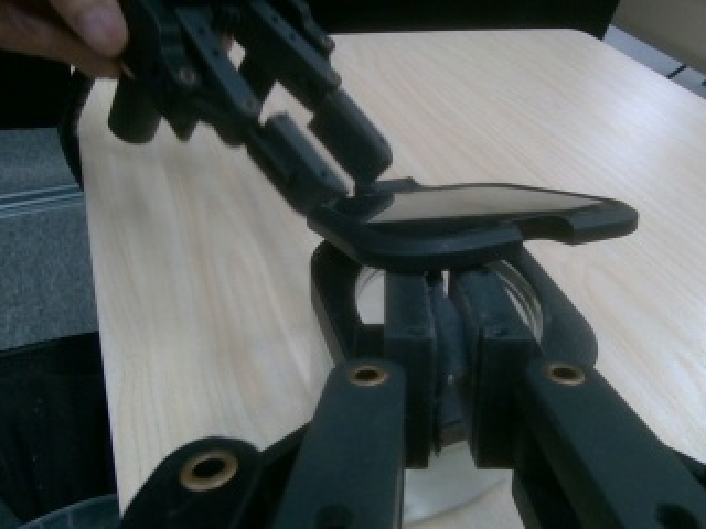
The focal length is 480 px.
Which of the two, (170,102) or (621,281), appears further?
(621,281)

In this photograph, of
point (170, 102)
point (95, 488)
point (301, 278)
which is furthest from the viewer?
point (95, 488)

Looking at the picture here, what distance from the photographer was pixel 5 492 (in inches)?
11.10

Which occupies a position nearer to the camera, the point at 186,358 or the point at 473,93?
the point at 186,358

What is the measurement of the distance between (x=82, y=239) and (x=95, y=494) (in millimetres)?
1000

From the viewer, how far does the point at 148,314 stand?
23.3 centimetres

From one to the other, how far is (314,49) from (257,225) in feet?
0.341

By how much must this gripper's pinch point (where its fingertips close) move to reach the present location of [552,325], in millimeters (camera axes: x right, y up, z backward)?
(35, -10, -11)

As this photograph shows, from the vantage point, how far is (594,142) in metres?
0.386

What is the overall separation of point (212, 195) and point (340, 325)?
0.210m

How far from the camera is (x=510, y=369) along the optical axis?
7.3cm

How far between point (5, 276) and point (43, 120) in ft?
1.471

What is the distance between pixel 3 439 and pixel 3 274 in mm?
940

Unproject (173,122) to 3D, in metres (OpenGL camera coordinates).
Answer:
(-0.065, 0.052, -0.181)

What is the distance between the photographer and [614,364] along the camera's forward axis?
0.229m

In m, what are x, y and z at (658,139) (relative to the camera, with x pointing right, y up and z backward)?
(0.271, 0.111, -0.402)

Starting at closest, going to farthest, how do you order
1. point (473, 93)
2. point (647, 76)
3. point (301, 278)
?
point (301, 278) < point (473, 93) < point (647, 76)

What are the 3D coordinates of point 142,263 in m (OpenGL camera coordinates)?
(-0.107, 0.001, -0.255)

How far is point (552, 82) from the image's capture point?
464 millimetres

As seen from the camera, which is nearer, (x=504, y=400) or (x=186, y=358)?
(x=504, y=400)

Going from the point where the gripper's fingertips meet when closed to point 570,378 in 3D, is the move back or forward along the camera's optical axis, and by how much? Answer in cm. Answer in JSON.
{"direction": "back", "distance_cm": 4.3}

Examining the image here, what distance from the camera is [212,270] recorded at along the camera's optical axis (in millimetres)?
255

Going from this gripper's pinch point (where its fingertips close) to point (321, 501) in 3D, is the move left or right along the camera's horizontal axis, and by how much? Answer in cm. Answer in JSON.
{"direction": "left", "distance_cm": 2.1}

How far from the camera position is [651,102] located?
458 mm

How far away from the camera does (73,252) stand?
1.129 metres

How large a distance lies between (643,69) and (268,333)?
533 mm

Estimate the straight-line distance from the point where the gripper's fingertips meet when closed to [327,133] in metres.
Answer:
0.128
